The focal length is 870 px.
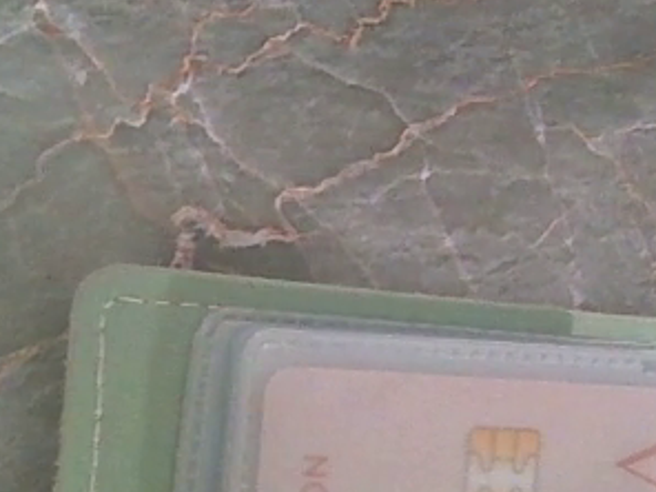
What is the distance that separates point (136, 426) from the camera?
10.1cm

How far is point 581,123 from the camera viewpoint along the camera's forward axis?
0.370 ft

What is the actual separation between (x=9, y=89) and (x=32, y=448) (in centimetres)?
4.0

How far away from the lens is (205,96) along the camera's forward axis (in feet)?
0.346

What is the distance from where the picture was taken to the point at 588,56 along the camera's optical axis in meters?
0.114

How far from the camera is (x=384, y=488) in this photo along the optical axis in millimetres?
91

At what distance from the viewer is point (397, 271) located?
0.107m

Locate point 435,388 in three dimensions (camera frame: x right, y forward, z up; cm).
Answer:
(1.2, 9.2, -1.5)

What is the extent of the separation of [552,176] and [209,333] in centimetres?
4.8

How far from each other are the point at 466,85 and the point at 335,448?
1.93 inches

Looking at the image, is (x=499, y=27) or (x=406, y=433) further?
(x=499, y=27)

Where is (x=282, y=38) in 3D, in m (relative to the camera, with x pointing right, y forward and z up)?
(-0.005, 0.108, 0.025)

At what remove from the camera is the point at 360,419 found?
9.1 cm

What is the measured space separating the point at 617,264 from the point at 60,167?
0.070 m

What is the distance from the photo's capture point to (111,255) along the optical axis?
0.336 ft

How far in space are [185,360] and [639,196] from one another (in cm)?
6.2

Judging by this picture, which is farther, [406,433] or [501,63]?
[501,63]

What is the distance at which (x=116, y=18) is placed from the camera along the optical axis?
0.105m

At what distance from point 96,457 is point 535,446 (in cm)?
5.0

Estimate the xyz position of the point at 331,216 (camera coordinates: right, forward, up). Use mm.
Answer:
(1, 107, 4)
